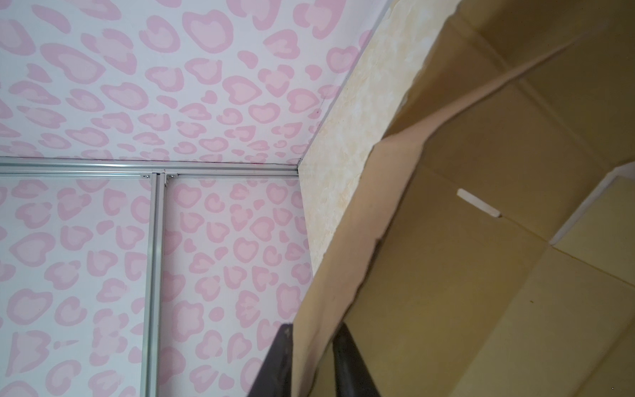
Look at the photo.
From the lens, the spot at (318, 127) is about 62.7 cm away.
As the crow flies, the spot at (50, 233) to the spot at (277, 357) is 77.6 cm.
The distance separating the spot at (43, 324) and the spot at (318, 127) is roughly 74.2 cm.
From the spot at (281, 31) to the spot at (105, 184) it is 58.8 cm.
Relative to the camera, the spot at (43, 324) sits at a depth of 49.4 cm.
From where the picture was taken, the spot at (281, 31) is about 38.9 cm away.
